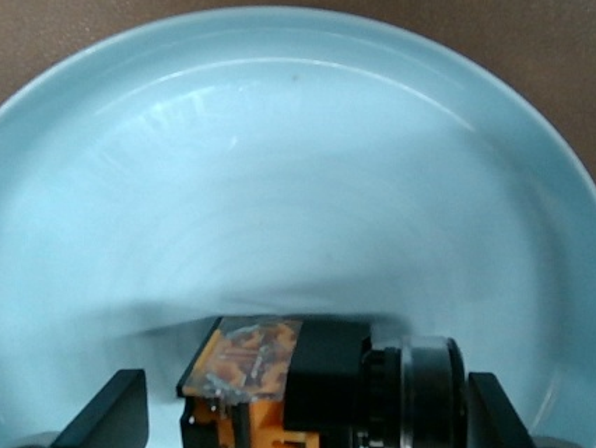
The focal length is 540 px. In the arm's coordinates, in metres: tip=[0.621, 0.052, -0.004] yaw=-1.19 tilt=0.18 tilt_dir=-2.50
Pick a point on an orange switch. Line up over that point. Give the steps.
Orange switch: at (323, 401)
Where the gripper would land: (306, 396)
Error right in the picture ≈ 0.005 m
Error up in the picture ≈ 0.025 m
Picture right, in the arm's axes = (cos(yaw), sin(yaw)) = (cos(-1.19), sin(-1.19)) = (0.372, -0.928)
Picture up, in the arm's axes = (-sin(yaw), cos(yaw)) = (0.928, 0.372)
Move = error right × picture right + error up × picture up = 0.005 × (0.372, -0.928) + 0.025 × (0.928, 0.372) = (0.025, 0.005) m
Target = tip + move = (0.621, 0.052) + (0.025, 0.005) = (0.646, 0.057) m
Length of the move = √(0.025² + 0.005²) = 0.025 m
Lined up before the move (within 0.02 m)? 0.025 ≥ 0.02, so no
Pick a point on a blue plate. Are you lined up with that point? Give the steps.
Blue plate: at (56, 191)
Where the gripper would land: (306, 396)
Error right in the picture ≈ -0.060 m
Error up in the picture ≈ 0.070 m
Picture right, in the arm's axes = (cos(yaw), sin(yaw)) = (cos(-1.19), sin(-1.19)) = (0.372, -0.928)
Picture up, in the arm's axes = (-sin(yaw), cos(yaw)) = (0.928, 0.372)
Move = error right × picture right + error up × picture up = -0.060 × (0.372, -0.928) + 0.070 × (0.928, 0.372) = (0.043, 0.082) m
Target = tip + move = (0.621, 0.052) + (0.043, 0.082) = (0.664, 0.134) m
Length of the move = √(0.043² + 0.082²) = 0.093 m
Lined up (within 0.02 m)? 0.093 ≥ 0.02, so no
